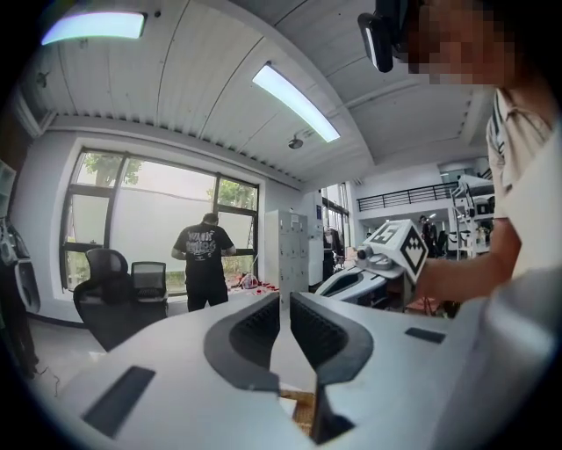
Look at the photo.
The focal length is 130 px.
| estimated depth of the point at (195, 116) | 1.3 m. |
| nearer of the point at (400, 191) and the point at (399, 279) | The point at (399, 279). |
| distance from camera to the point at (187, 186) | 2.1 m. |
